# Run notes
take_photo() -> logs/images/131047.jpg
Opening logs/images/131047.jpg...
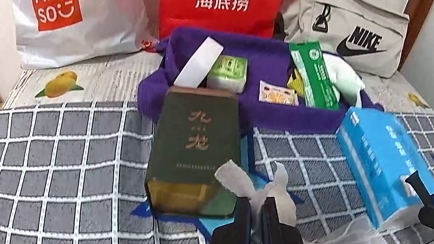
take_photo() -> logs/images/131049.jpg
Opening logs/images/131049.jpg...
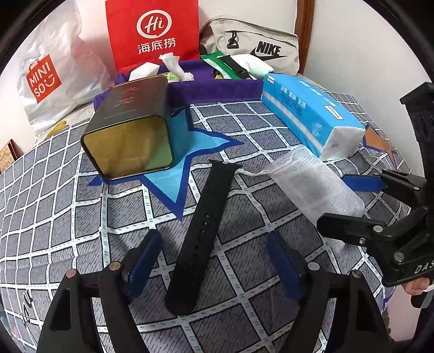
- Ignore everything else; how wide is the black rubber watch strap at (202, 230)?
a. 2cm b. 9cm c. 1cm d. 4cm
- a.
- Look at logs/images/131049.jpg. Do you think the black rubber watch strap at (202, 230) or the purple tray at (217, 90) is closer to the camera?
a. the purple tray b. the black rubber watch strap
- b.
